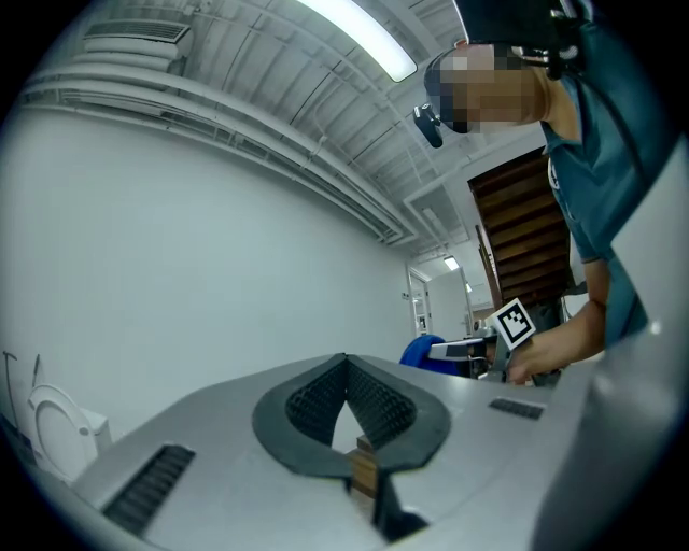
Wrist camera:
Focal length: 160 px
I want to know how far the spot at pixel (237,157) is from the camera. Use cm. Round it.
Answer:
114 cm
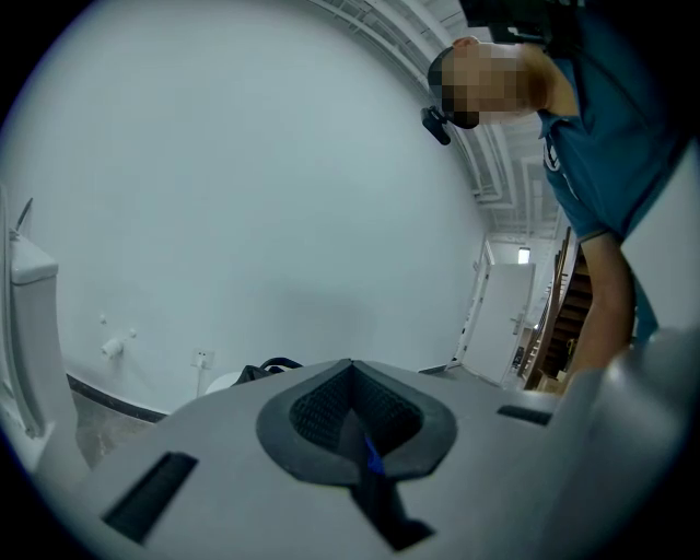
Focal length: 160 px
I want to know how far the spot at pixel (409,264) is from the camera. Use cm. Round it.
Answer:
105 cm
